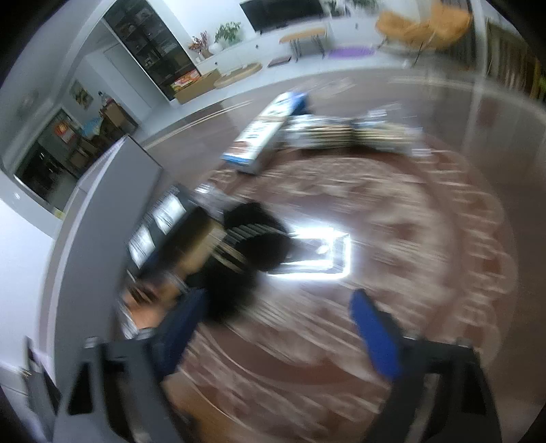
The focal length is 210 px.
[request] how much farther is the point at x=201, y=70 compared to the point at x=420, y=143
[reply] 201.9 cm
[request] Does the point at x=198, y=153 or the point at x=312, y=410 sit farther from the camera?
[reply] The point at x=198, y=153
[request] I need to know if the point at x=146, y=356 is closer than 3.1 cm to the camera. (Y/N)
[reply] N
[request] Check: the point at x=294, y=183 nearer than 10 cm to camera? (Y/N)
[reply] N
